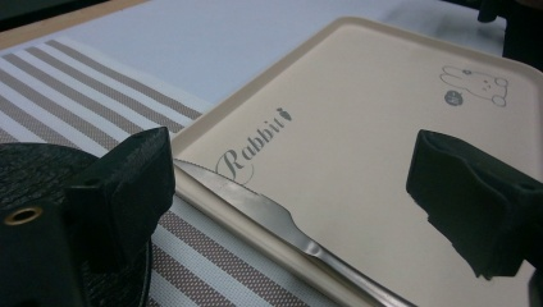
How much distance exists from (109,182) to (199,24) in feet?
1.241

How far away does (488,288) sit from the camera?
16.3 cm

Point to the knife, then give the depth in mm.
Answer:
(256, 205), 187 mm

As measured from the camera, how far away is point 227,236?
0.179 metres

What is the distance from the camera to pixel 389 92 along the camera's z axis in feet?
0.975

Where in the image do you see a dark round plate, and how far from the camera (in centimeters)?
[32, 166], 17.9 centimeters

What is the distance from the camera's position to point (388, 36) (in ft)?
1.299

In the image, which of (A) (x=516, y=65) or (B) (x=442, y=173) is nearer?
(B) (x=442, y=173)

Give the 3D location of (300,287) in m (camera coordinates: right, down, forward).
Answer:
(0.017, 0.078, 0.160)

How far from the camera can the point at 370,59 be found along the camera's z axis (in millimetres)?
347

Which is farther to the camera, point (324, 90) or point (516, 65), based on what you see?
point (516, 65)

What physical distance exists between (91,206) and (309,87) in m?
0.257

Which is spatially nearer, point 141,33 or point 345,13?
point 141,33

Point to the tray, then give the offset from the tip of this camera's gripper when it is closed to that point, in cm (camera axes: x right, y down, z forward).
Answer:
(357, 128), offset (6.9, -2.9, 14.0)

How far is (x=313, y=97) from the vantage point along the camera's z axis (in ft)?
0.919

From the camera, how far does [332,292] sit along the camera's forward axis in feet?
0.497

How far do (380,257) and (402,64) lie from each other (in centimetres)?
26.4

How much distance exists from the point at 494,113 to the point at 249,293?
0.999 feet

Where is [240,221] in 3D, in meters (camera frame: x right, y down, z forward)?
(-0.019, 0.045, 0.180)

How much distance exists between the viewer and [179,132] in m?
0.216
